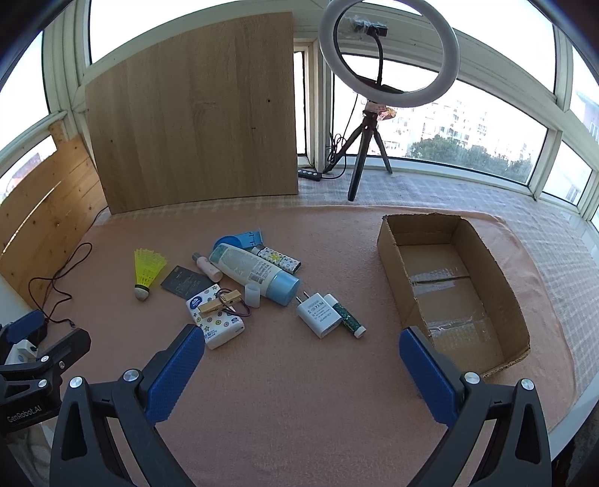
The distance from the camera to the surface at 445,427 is 7.1 inches.
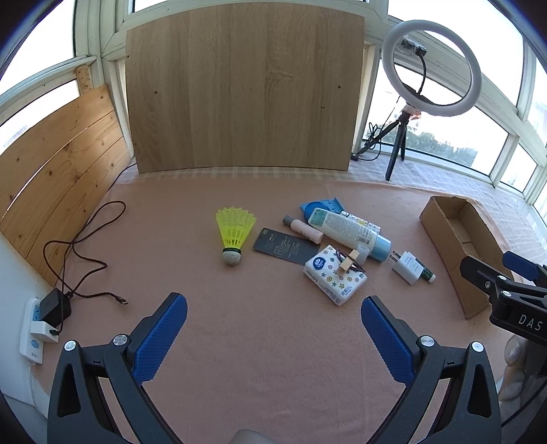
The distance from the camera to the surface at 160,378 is 7.4 inches.
